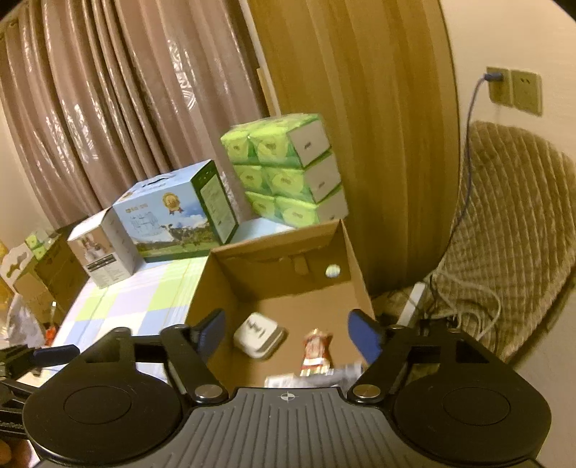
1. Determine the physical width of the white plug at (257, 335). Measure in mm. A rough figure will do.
66 millimeters.
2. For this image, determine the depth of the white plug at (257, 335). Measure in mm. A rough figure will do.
382 millimeters.
